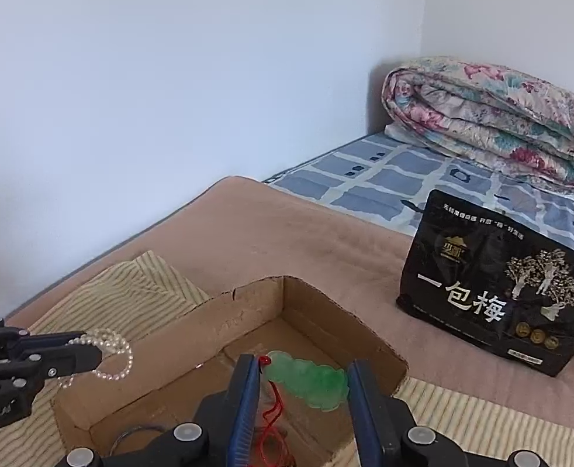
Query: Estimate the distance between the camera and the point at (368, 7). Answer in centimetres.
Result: About 88.5 cm
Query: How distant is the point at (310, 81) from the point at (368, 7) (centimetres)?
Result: About 36.2 cm
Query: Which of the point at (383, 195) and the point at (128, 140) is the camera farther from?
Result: The point at (383, 195)
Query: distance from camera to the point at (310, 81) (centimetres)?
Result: About 80.4 cm
